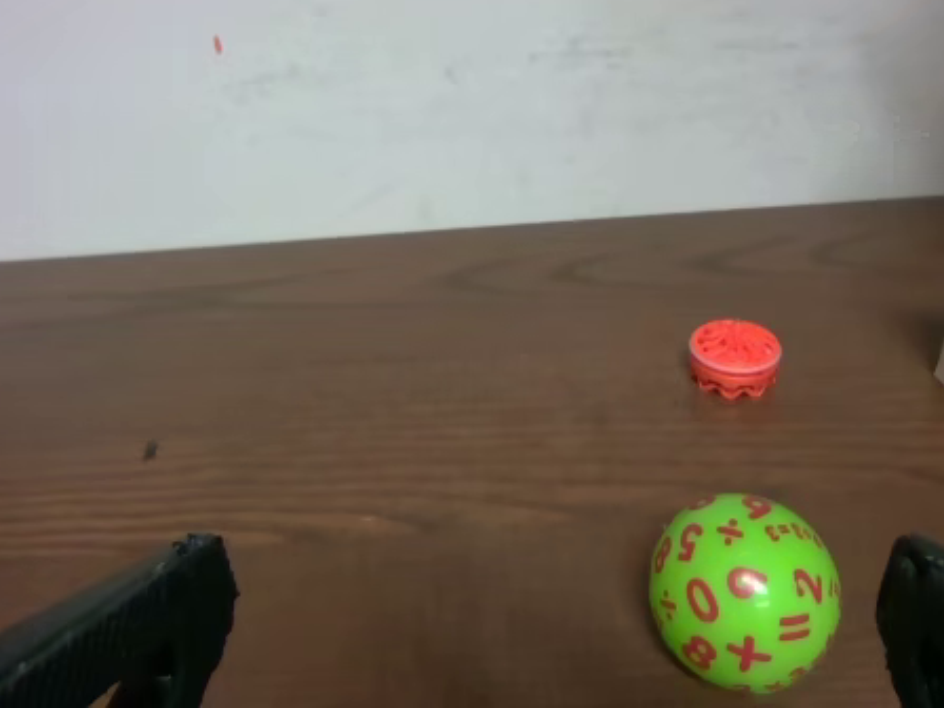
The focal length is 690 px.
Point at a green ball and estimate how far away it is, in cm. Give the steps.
Pixel: (742, 563)
Opposite edges: (678, 657), (808, 527)
Size in the image = sqrt((808 - 678)^2 + (657 - 527)^2) = 184 px
Actual size: about 6.2 cm
Depth = focal length * actual size / size in the image = 690 * 6.2 / 184 = 23.2 cm
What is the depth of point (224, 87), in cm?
53.1
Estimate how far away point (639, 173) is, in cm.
59.1
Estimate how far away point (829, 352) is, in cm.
42.2
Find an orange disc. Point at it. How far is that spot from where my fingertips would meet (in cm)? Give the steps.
Where the fingertips would meet: at (538, 572), depth: about 9.5 cm
Orange disc: at (734, 346), depth: about 39.1 cm
Forward = object depth - fingertip depth = 39.1 - 9.5 = 29.6 cm
Right of the fingertips: about 10.9 cm
Down from the fingertips: about -2.4 cm
Distance = sqrt(forward^2 + right^2 + down^2) = sqrt(29.6^2 + 10.9^2 + (-2.4)^2) = 31.6 cm
